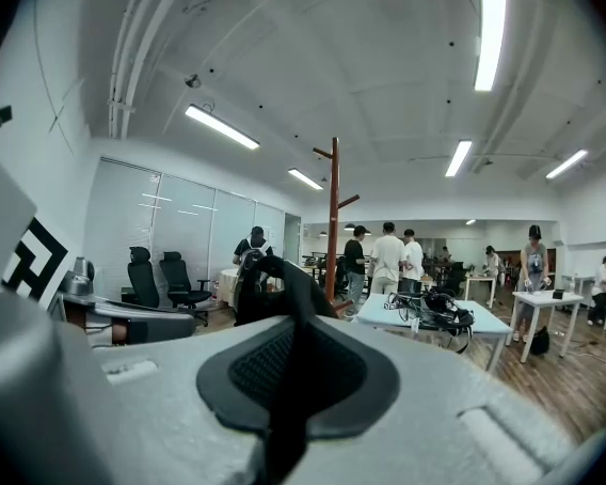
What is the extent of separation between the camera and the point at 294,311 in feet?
0.323

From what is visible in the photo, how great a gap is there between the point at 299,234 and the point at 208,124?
14.020 ft

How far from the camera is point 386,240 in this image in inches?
88.02

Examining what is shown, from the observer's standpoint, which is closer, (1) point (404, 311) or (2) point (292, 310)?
(2) point (292, 310)

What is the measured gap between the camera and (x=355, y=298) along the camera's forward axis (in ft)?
9.209

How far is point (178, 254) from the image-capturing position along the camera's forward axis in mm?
2368

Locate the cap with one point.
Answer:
(257,232)

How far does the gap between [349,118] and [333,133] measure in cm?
52.0

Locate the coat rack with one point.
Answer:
(332, 220)

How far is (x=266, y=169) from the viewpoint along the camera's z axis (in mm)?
4071

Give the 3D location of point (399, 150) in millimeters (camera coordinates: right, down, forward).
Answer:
(2312, -2175, 3160)

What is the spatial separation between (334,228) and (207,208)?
10.211 ft

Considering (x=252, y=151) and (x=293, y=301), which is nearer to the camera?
(x=293, y=301)

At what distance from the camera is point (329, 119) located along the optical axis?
2.599 meters

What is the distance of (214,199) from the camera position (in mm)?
2990

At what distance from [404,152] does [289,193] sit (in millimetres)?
3459

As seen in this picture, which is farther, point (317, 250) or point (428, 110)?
point (317, 250)

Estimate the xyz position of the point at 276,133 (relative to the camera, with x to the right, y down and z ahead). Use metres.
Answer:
(-0.568, -2.357, 3.026)

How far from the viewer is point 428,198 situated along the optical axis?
138.18 inches
